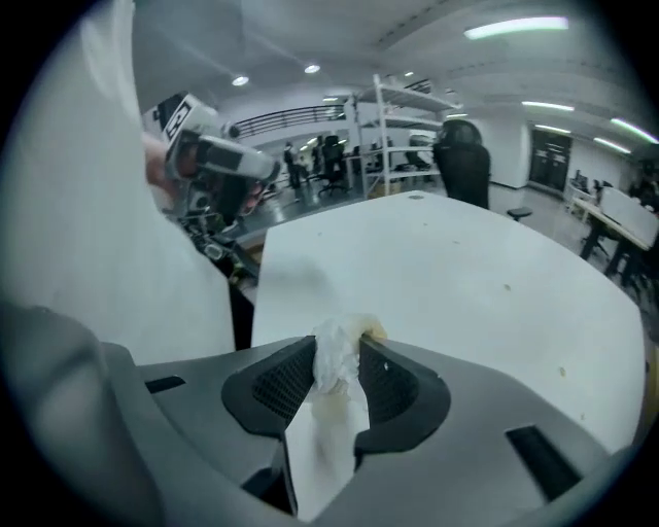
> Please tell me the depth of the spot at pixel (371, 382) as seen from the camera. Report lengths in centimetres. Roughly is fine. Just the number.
8
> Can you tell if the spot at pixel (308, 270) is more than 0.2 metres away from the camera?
yes
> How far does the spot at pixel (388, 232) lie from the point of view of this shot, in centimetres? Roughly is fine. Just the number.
31
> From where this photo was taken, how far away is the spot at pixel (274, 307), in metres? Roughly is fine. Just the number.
0.20
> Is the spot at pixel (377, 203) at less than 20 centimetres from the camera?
no
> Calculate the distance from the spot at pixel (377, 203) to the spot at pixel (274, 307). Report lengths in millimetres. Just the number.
449
